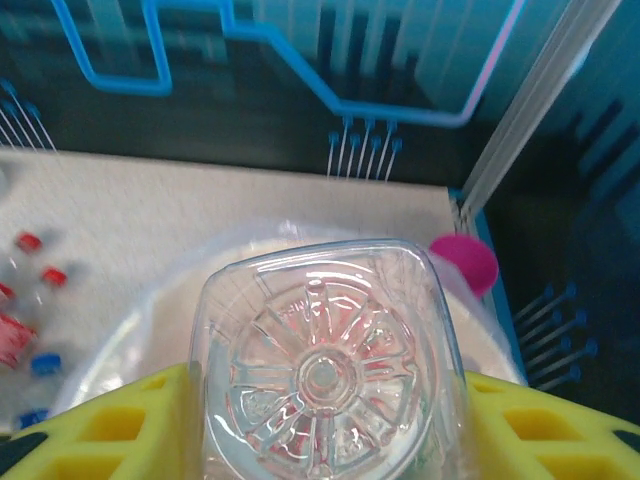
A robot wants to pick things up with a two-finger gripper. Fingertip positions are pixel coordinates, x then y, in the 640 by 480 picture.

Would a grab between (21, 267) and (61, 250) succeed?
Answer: No

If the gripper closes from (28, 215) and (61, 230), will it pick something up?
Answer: No

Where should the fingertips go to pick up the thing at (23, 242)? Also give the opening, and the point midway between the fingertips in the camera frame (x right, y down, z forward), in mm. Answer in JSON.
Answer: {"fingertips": [[17, 260], [50, 240]], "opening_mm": 49, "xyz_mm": [-424, 9, 572]}

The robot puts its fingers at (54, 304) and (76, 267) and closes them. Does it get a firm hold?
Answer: Yes

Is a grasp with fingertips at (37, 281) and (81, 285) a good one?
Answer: Yes

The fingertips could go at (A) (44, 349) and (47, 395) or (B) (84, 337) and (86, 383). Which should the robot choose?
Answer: A

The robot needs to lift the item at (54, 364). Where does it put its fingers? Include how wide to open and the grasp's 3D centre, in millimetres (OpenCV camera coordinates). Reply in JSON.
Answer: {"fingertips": [[32, 388], [77, 352]], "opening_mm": 59, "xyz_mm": [-334, 158, 487]}

